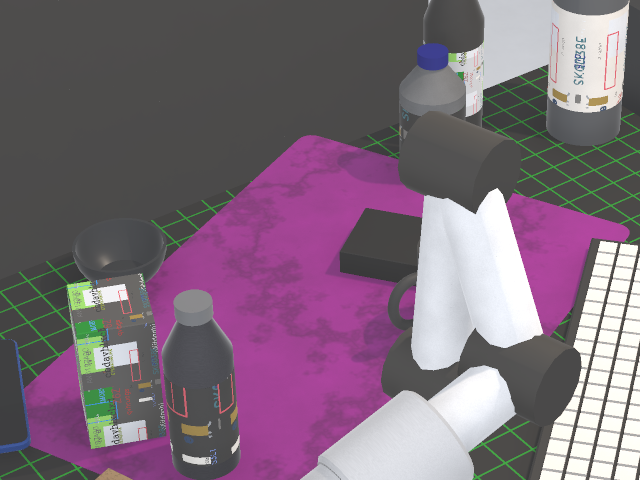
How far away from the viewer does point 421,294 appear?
131.2 centimetres

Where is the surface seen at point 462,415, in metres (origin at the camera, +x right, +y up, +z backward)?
(0.093, -0.115, -1.234)

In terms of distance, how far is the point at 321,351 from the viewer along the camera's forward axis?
1.659 meters

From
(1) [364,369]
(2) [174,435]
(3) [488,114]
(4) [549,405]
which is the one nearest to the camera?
(4) [549,405]

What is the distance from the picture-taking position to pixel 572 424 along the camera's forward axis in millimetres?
1544

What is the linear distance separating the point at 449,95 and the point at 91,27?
412mm

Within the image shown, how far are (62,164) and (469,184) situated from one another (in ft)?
2.942

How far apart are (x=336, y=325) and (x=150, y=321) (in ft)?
0.784

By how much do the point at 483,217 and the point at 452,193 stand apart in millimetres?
26

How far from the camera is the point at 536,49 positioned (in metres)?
3.738

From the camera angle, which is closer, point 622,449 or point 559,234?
point 622,449

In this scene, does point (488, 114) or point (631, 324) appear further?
point (488, 114)

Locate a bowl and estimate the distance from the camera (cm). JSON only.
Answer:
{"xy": [120, 249], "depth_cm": 177.6}

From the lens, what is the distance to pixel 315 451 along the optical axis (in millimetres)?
1552

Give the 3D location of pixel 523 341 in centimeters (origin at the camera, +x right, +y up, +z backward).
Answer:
(13.5, -6.7, -124.9)

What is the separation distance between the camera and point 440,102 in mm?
1812

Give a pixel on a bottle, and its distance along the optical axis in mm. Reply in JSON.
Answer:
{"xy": [200, 391], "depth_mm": 1473}

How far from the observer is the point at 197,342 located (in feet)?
4.786

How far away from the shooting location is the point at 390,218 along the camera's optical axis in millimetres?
1780
